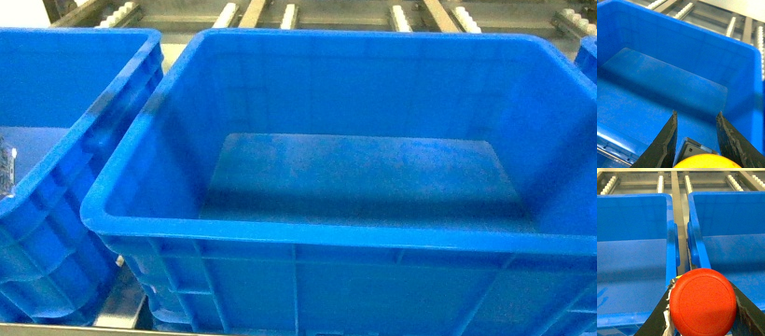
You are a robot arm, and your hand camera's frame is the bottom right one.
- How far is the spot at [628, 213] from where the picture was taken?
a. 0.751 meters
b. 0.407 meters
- b.
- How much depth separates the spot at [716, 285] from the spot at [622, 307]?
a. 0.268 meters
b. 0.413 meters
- a.
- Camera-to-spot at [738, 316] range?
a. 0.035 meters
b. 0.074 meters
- b.
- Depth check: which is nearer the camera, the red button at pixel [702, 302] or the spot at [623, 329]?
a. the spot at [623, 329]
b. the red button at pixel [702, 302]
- b.
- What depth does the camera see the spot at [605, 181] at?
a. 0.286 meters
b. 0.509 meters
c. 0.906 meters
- c.
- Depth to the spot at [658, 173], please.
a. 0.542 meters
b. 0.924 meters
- b.
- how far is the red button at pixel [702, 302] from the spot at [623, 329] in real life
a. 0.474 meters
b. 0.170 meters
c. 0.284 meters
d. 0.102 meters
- b.
